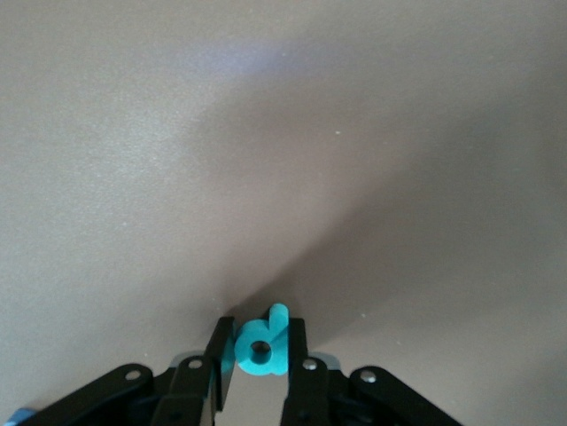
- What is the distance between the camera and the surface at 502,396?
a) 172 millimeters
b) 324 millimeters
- a)
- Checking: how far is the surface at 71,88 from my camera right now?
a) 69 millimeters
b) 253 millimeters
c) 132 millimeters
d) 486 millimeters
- c)
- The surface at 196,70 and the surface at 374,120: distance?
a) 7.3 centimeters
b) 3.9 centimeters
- a)
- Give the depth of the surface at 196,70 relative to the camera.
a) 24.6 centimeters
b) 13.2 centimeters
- b)
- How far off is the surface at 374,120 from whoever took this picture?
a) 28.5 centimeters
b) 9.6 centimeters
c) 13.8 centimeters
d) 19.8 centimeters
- c)
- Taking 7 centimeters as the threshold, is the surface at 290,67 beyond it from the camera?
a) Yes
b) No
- a)
